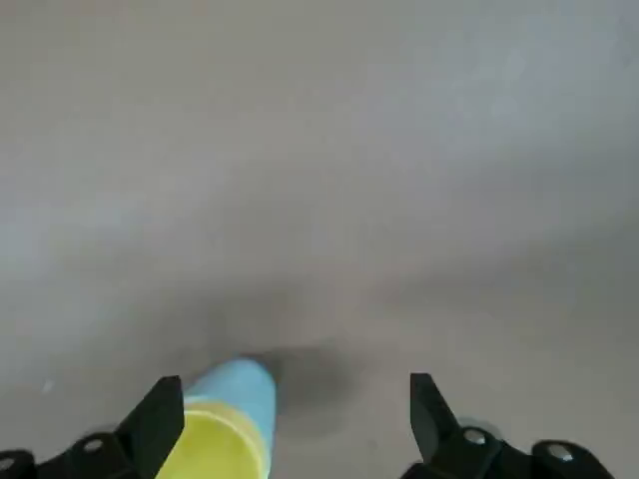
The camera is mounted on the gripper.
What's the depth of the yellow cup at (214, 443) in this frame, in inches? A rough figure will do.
8 inches

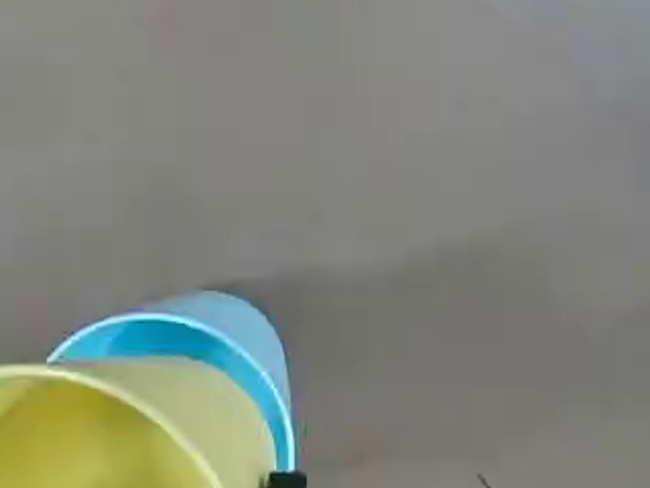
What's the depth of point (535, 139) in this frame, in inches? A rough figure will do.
11 inches

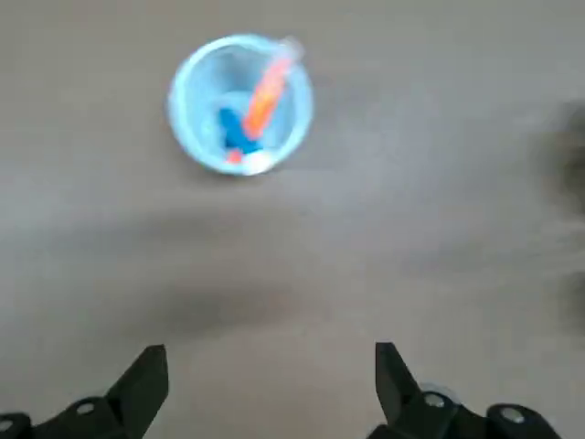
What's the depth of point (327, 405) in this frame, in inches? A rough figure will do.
14 inches

